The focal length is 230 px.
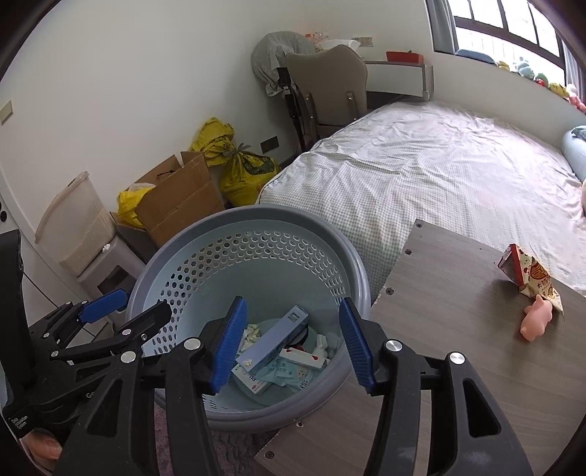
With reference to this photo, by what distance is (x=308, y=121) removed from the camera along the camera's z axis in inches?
49.19

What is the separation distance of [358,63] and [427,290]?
1061 millimetres

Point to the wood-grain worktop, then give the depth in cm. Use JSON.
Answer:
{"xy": [447, 330], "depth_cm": 15.6}

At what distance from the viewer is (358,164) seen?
1.804 feet

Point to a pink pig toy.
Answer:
(535, 318)

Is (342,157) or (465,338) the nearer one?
(465,338)

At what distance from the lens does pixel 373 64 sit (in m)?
0.90

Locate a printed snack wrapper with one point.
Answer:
(527, 273)

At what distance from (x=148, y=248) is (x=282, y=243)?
1.10 metres

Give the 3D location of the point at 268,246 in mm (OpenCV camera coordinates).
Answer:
(-36, 2, 326)

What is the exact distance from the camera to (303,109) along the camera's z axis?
1.22 metres

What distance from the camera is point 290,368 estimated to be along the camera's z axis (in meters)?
0.34

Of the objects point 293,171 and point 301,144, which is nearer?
point 293,171

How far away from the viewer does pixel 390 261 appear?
1.190 ft

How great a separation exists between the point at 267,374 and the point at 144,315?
0.28 metres

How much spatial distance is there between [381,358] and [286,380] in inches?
12.52

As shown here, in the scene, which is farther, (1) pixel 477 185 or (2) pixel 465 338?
(1) pixel 477 185

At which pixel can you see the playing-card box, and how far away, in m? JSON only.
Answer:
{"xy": [302, 357], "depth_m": 0.343}

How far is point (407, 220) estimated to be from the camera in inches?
15.03

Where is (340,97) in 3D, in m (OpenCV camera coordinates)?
(0.248, -0.776, 0.984)

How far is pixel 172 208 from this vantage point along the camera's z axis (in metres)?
0.85
